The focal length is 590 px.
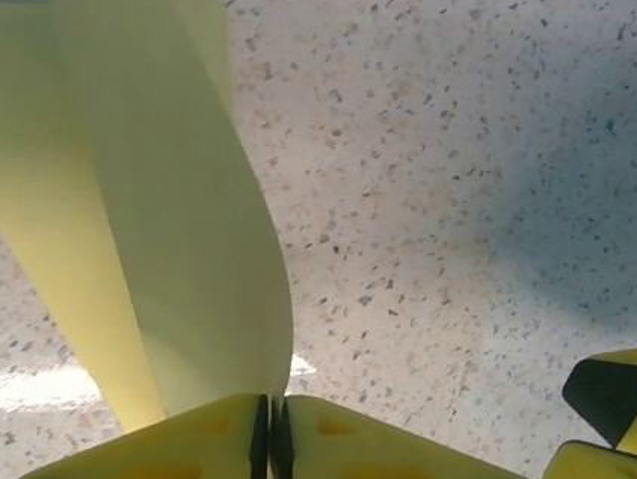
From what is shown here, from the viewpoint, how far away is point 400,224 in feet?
0.62

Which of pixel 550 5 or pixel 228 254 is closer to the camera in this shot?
pixel 228 254

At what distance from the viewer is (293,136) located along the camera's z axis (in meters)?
0.17

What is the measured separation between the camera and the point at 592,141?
0.708 feet

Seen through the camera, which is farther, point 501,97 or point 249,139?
point 501,97

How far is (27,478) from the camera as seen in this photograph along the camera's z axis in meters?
0.06

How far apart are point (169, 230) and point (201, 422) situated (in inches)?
3.35

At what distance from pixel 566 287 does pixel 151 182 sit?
161 mm

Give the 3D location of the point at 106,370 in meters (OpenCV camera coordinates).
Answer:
(-0.059, 0.036, 0.160)

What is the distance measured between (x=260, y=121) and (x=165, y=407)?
0.09 metres

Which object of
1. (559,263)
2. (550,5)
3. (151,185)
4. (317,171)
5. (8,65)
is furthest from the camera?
(559,263)

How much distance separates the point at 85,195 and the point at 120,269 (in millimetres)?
22

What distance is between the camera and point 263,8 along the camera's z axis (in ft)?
0.50

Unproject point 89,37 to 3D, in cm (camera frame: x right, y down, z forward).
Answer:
(-5.6, -4.9, 13.6)

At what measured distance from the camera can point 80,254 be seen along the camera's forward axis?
14.8cm

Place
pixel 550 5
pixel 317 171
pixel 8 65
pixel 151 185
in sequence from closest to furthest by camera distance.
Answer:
pixel 8 65
pixel 151 185
pixel 317 171
pixel 550 5

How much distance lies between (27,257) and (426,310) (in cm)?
12.6

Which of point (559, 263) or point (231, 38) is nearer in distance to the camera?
point (231, 38)

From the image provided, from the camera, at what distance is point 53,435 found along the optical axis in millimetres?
159

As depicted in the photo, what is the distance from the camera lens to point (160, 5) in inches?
5.54

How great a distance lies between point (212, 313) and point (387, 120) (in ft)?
0.25

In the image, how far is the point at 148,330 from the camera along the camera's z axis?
0.527ft

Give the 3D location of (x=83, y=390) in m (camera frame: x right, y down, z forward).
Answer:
(-0.065, 0.042, 0.159)
